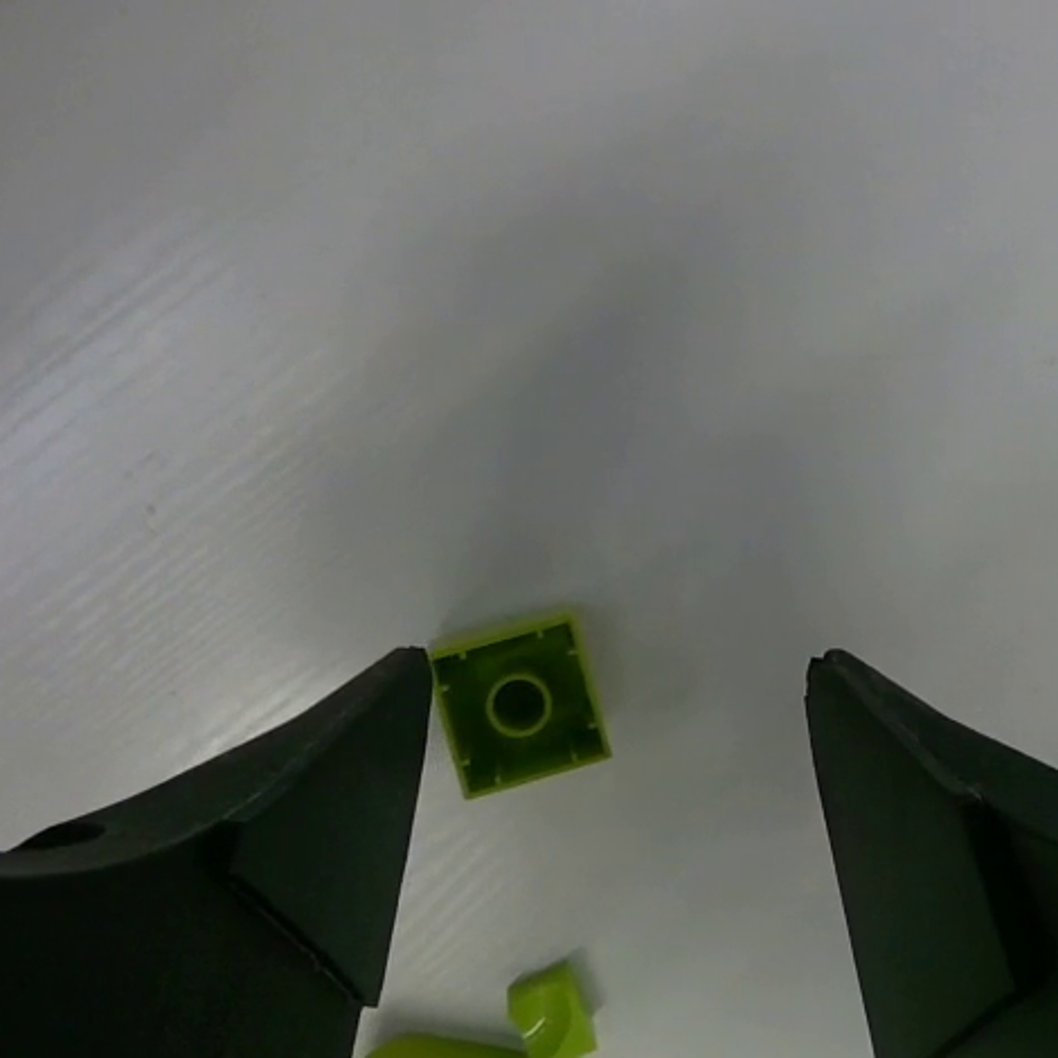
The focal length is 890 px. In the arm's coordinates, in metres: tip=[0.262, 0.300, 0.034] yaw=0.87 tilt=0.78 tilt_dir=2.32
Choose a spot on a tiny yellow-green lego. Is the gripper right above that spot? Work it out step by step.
Tiny yellow-green lego: pixel (548, 1002)
Spot straight below the gripper: (587, 627)
Error right in the image ≈ -0.011 m
Error up in the image ≈ -0.086 m
Image right, in the arm's axes = (cos(yaw), sin(yaw)) = (cos(0.87), sin(0.87)) = (0.645, 0.764)
Image up, in the arm's axes = (-sin(yaw), cos(yaw)) = (-0.764, 0.645)
Move = error right × image right + error up × image up = -0.011 × (0.645, 0.764) + (-0.086) × (-0.764, 0.645) = (0.059, -0.064) m
New position = tip + move = (0.262, 0.300) + (0.059, -0.064) = (0.321, 0.236) m
Distance to move = √(0.059² + (-0.064)²) = 0.087 m
Lined up (within 0.02 m)? 0.087 ≥ 0.02, so no
